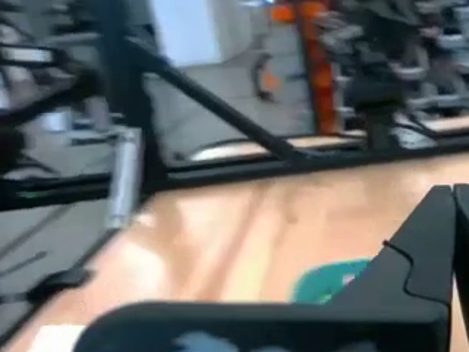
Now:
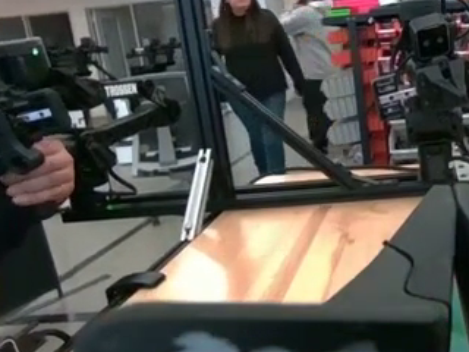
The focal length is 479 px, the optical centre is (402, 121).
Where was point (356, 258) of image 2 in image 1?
[300, 240]
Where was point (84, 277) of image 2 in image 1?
[19, 255]
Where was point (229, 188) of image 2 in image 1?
[160, 167]
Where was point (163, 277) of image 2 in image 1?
[89, 274]
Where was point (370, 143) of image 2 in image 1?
[315, 101]
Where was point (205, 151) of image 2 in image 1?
[130, 130]
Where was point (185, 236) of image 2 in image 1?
[115, 224]
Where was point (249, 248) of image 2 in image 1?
[187, 234]
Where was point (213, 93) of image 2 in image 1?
[134, 67]
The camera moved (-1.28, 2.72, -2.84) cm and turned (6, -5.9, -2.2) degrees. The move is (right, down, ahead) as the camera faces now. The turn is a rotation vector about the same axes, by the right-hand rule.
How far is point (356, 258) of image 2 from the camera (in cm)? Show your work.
Match in image 1: (300, 240)
Lens distortion: small
Corrected for the turn = (300, 240) rotated by (-6, 5.9, 2.2) degrees = (343, 289)
Shift in y = 289 − 258 = 31 px
Pixels from centre = 289 − 121 = 168 px
Depth = (focal length × move down − pixels from centre × move ahead) ÷ shift = (479 × 2.72 − 168 × (-2.84)) ÷ 31 = (1302.88 − (-477.12)) ÷ 31 = 1780 ÷ 31 = 57.4 cm
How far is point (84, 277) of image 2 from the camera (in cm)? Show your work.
Match in image 1: (19, 255)
Lens distortion: too large to triangulate
Depth ≈ 241.7 cm
